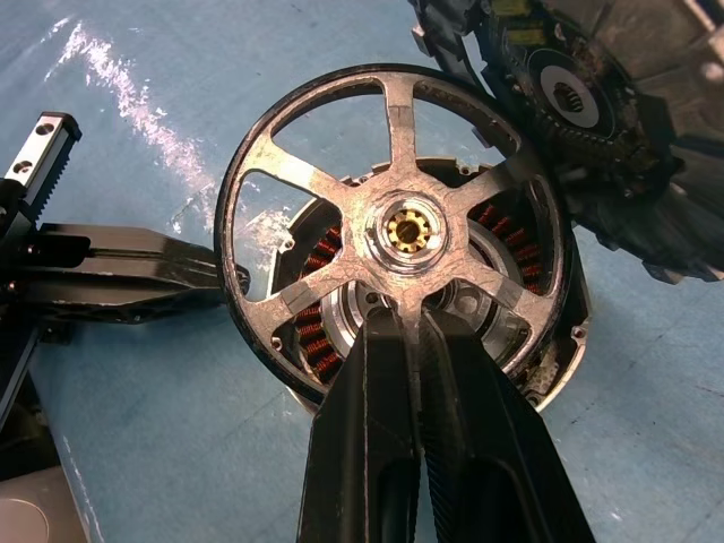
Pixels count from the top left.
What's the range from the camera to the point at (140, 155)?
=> 236 millimetres
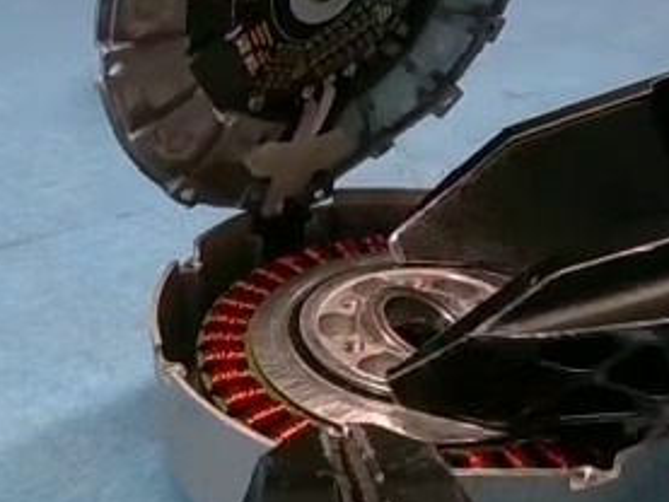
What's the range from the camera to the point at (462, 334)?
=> 130 millimetres
